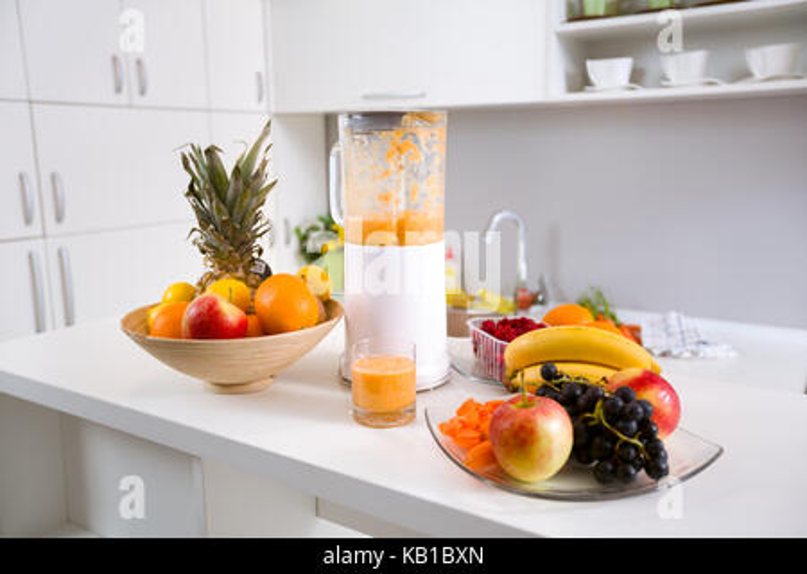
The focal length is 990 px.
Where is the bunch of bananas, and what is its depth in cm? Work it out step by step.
Location: (572, 354)
Opposite edges: (504, 357), (650, 354)
Size in pixels = √((650 - 504)² + (357 - 354)²) = 146 px
Physical size ≈ 18.3 cm
Distance = focal length × physical size / size in pixels = 990 × 18.3 / 146 = 124.1 cm
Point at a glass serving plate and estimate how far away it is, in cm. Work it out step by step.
Location: (583, 476)
Opposite edges: (440, 447), (709, 465)
Size in pixels = √((709 - 440)² + (465 - 447)²) = 270 px
Physical size ≈ 29.9 cm
Distance = focal length × physical size / size in pixels = 990 × 29.9 / 270 = 109.6 cm
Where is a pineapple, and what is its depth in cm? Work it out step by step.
Location: (228, 210)
Opposite edges: (219, 149), (228, 277)
Size in pixels = √((228 - 219)² + (277 - 149)²) = 128 px
Physical size ≈ 17.8 cm
Distance = focal length × physical size / size in pixels = 990 × 17.8 / 128 = 137.7 cm
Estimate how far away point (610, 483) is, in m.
1.069
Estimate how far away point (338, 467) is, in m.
1.146
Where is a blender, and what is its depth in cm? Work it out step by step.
Location: (391, 234)
Opposite edges: (384, 112), (420, 388)
Size in pixels = √((420 - 384)² + (388 - 112)²) = 278 px
Physical size ≈ 37.5 cm
Distance = focal length × physical size / size in pixels = 990 × 37.5 / 278 = 133.5 cm
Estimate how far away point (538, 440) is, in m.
1.057
